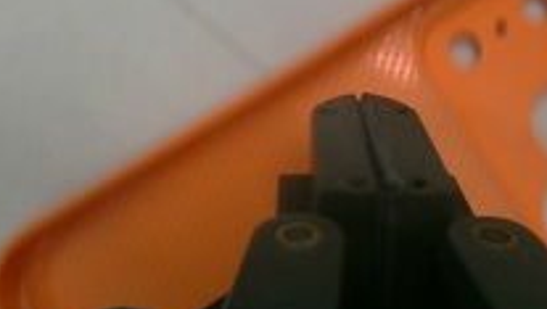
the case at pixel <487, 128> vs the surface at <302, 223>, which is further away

the case at pixel <487, 128>

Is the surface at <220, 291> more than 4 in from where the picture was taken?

yes

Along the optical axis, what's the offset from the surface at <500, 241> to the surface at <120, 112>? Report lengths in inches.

about 2.8 in

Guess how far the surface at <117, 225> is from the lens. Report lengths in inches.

about 5.4 in

